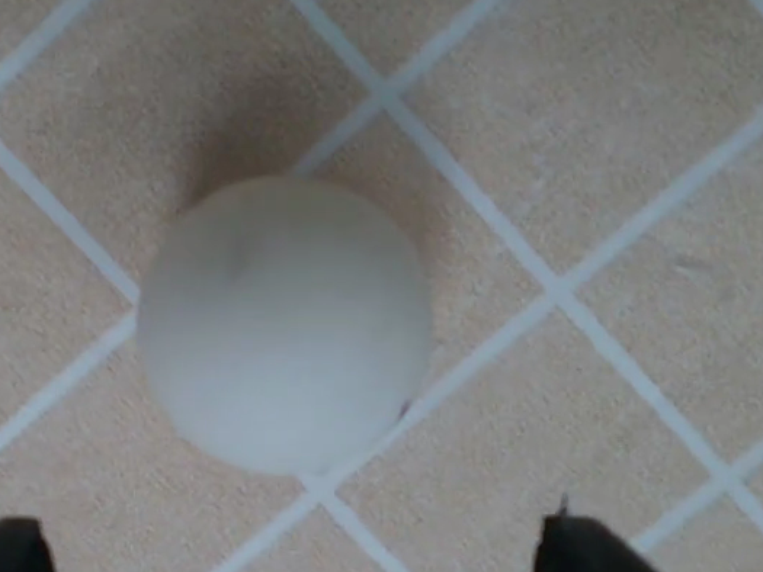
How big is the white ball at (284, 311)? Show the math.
Actual size ~ 3.7 cm
Opposite edges: (284, 177), (284, 474)
Size in the image = 474 - 177 = 297 px
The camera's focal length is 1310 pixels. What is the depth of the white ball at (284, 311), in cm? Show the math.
Depth = focal length * actual size / size in the image = 1310 * 3.7 / 297 = 16.3 cm
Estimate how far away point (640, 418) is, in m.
0.195
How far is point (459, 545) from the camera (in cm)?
20.0
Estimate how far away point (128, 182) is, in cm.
18.9
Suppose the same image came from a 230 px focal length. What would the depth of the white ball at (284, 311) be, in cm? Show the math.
Depth = focal length * actual size / size in the image = 230 * 3.7 / 297 = 2.9 cm
